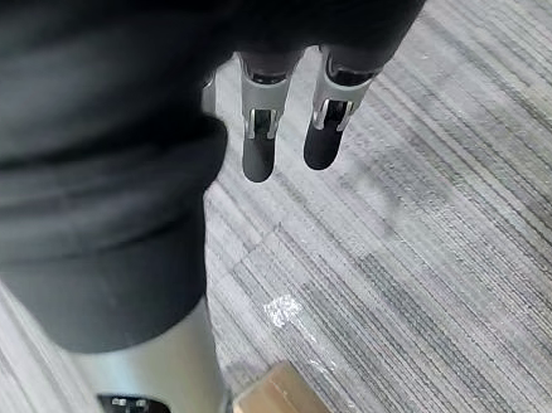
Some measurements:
Depth of point (73, 226) from the viewer? I need it in cm. Just the number. 5.2
Is point (420, 346) more distant from the camera than 22 centimetres? yes
Depth to point (514, 72), please. I need it in cm. Just the number. 52.0
What depth does the camera see point (473, 383) at? I need it in cm. Just the number. 51.4
Camera distance of point (301, 197)? I need it in cm. Just the number. 58.7
Find out if point (455, 170) is farther than 24 centimetres from the camera yes
